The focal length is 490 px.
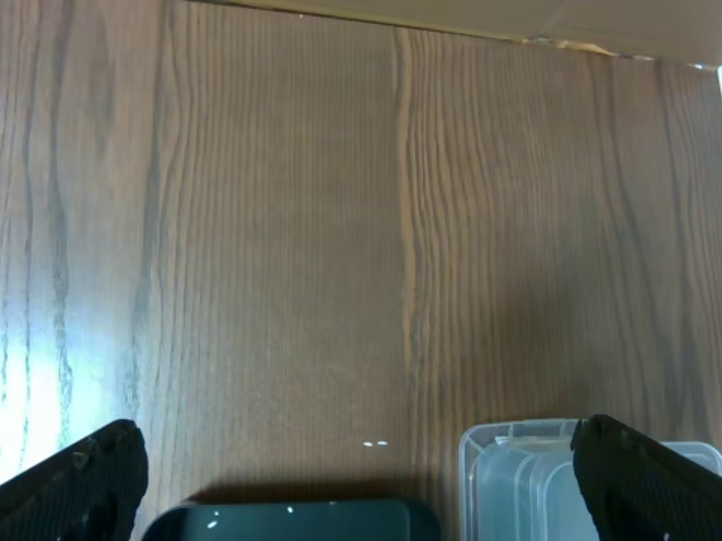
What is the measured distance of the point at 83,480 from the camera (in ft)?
0.243

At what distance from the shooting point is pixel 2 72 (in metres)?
0.350

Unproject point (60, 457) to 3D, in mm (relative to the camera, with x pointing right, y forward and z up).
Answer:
(-46, 74, -29)

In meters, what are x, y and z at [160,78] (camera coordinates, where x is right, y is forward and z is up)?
(-0.156, 0.375, 0.149)

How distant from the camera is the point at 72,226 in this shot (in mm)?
342

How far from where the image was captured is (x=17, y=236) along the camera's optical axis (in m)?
0.332

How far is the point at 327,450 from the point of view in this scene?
0.352 m

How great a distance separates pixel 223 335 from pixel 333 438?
4.29 inches

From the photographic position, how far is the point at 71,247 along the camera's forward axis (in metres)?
0.339

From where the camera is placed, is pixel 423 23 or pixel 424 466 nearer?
pixel 424 466

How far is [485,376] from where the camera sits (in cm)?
38.9

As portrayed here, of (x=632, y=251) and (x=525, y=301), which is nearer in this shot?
(x=525, y=301)

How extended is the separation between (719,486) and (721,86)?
585 mm

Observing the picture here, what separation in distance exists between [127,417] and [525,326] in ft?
1.015

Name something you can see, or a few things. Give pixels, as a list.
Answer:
- clear tub (534, 481)

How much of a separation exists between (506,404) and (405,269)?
0.134m

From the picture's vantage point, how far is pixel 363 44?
16.57 inches

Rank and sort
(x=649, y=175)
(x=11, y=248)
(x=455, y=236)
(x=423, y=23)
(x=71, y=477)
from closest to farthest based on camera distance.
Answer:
(x=71, y=477), (x=11, y=248), (x=455, y=236), (x=423, y=23), (x=649, y=175)
